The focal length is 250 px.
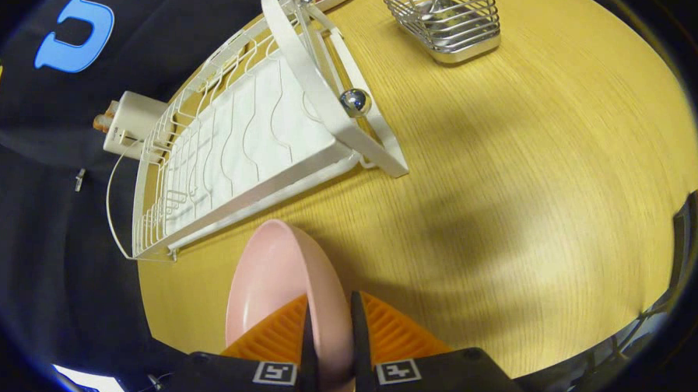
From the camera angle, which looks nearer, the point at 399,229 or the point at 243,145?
the point at 399,229

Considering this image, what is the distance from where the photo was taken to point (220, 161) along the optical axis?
11.83 inches

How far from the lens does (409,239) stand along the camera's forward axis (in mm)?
171

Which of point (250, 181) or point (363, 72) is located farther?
point (250, 181)

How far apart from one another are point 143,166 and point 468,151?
486 millimetres

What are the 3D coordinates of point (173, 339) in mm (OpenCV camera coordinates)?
(-347, 335, 339)

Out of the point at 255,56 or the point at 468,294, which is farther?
the point at 255,56

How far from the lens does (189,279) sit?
31.6 cm

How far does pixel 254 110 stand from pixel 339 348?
0.307 m

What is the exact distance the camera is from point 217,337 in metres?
0.262

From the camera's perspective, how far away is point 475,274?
14.2 centimetres

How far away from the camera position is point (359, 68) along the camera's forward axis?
233mm

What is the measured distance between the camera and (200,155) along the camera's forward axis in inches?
13.81

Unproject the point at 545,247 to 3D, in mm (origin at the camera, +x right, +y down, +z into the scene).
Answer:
(124, 37, 122)

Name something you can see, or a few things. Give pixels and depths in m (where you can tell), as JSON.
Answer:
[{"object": "white dish rack", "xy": [237, 138], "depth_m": 0.302}, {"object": "pink plate", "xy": [276, 278]}, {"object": "table", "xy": [533, 176], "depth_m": 0.136}, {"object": "wire basket", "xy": [443, 9]}]

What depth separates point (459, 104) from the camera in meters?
0.172

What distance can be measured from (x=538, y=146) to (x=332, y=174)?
15.6 centimetres

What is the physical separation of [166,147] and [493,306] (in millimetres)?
581
